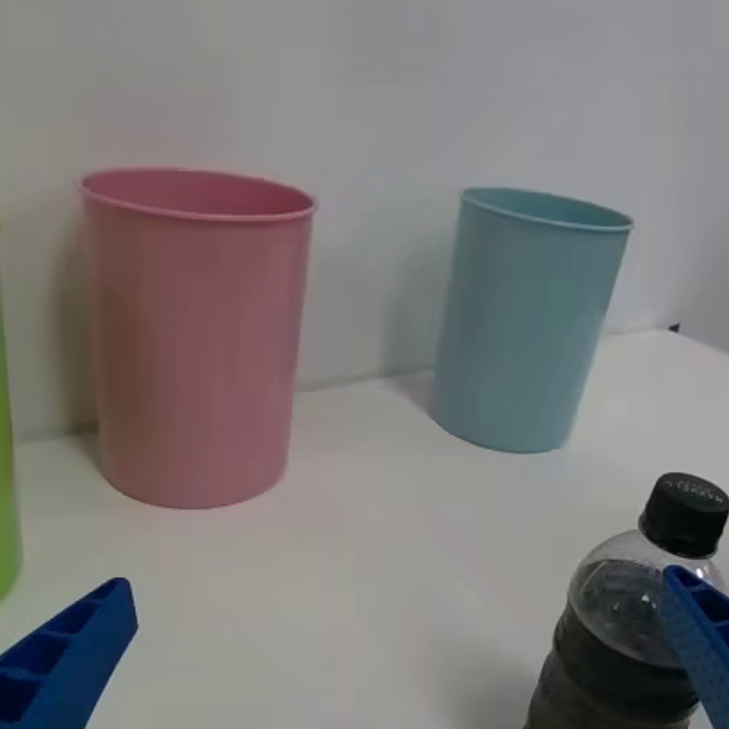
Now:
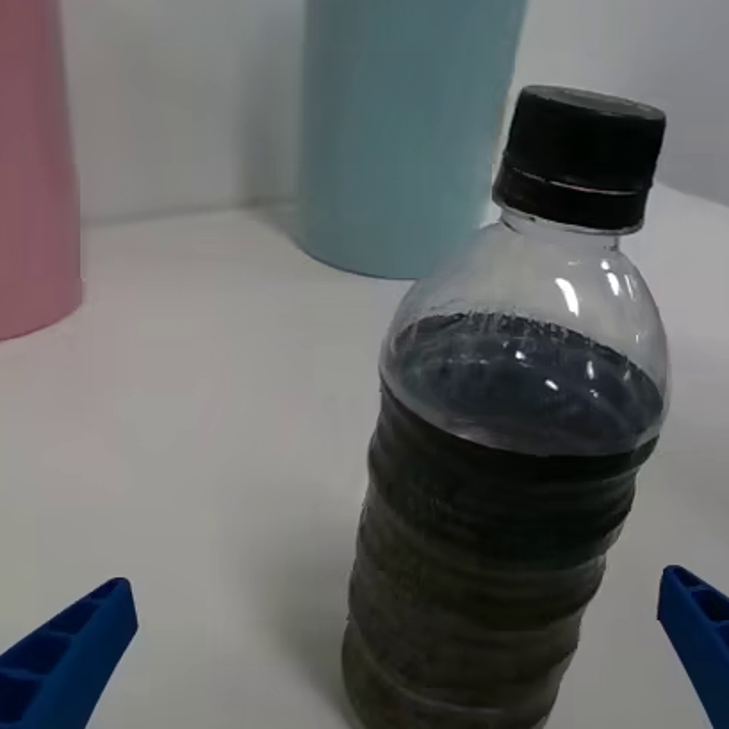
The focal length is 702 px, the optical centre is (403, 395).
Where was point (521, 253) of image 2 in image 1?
[654, 559]
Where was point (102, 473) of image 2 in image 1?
[335, 615]
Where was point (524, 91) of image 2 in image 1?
[661, 485]
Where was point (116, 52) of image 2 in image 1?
[312, 274]
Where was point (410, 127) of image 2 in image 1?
[532, 345]
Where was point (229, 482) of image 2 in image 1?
[418, 627]
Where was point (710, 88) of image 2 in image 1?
out of view
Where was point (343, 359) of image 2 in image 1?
[481, 526]
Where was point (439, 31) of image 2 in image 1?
[559, 282]
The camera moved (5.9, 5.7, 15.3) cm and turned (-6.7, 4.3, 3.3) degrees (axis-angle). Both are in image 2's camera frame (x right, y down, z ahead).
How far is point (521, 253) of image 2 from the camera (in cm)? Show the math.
Match in image 1: (654, 559)
Lens distortion: small
Without the rotation = (654, 559) rotated by (6.7, -4.3, -3.3) degrees = (598, 459)
Disparity in y = 459 - 253 = 206 px
Pixels from centre = 459 - 395 = 64 px
Depth = (focal length * move down - pixels from centre * move ahead) / disparity = (702 * 5.7 - 64 * 15.3) / 206 = (4001.4 - 979.2) / 206 = 3022.2 / 206 = 14.7 cm
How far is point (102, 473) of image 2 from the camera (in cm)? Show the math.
Match in image 1: (335, 615)
Lens distortion: small
Without the rotation = (335, 615) rotated by (6.7, -4.3, -3.3) degrees = (294, 534)
Disparity in x = 294 - 102 = 192 px
Pixels from centre = 294 - 403 = -109 px
Depth = (focal length * move right - pixels from centre * move ahead) / disparity = (702 * 5.9 - (-109) * 15.3) / 192 = (4141.8 - (-1667.7)) / 192 = 5809.5 / 192 = 30.3 cm
